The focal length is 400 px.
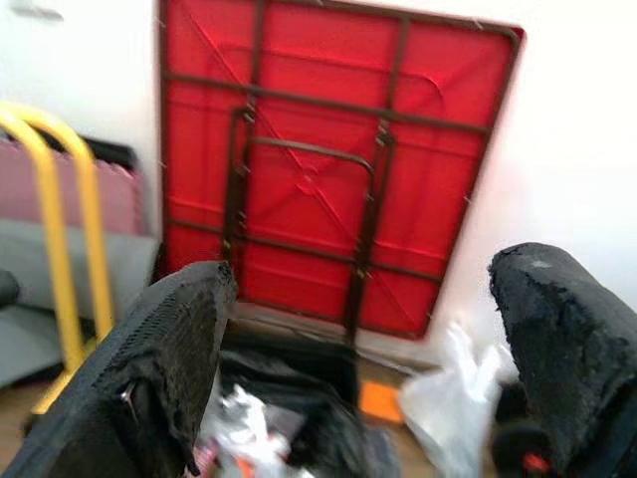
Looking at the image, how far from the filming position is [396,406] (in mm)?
1179

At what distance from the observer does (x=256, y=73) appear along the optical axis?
1.032m

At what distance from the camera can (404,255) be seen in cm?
113.7

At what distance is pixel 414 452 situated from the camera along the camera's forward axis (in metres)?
1.097

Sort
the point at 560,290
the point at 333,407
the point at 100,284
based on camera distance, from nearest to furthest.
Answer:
the point at 560,290 < the point at 333,407 < the point at 100,284

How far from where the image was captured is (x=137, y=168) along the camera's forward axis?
1230 mm

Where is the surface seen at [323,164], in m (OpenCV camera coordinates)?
(0.013, -0.178, 1.081)

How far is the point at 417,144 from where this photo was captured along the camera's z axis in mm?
1028

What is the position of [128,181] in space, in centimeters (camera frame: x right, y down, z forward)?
(-55.9, -14.6, 119.1)

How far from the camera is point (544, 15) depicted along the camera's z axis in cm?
93.2

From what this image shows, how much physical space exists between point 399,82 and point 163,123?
638mm

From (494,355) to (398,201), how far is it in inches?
19.00

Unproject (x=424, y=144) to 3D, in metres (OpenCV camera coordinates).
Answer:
(0.267, -0.219, 1.025)

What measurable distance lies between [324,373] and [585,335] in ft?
3.141

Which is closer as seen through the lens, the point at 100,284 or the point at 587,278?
the point at 587,278

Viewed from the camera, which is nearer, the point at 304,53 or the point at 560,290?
the point at 560,290

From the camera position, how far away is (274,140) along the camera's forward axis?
3.516ft

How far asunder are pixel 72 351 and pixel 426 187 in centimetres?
103.1

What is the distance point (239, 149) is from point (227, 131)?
0.067 metres

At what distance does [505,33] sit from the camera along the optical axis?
917mm

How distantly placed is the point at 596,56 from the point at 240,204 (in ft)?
3.109

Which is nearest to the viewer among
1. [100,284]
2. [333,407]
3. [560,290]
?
[560,290]

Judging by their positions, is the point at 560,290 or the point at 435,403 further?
the point at 435,403
